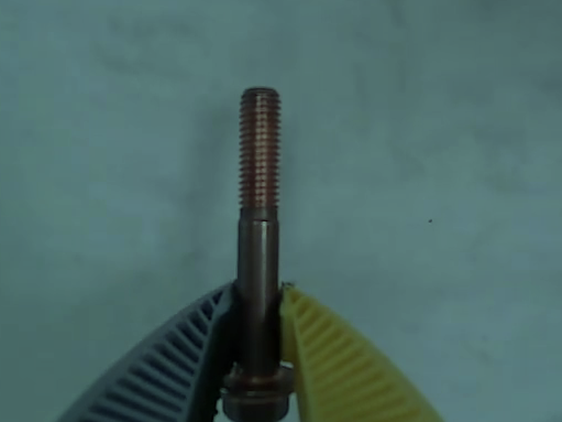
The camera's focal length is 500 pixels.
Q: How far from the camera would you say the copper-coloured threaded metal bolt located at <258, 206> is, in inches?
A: 4.6
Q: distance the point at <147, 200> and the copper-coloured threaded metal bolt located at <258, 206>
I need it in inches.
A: 1.9
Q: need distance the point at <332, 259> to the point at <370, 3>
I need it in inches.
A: 3.0
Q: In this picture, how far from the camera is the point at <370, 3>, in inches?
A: 5.1
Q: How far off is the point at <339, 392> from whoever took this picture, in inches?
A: 3.6
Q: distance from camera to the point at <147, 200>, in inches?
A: 5.9
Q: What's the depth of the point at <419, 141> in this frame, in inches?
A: 5.8
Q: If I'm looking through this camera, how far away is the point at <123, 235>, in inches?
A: 6.1
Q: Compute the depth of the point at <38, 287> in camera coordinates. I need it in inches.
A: 6.3
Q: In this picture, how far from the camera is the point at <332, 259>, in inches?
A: 6.3
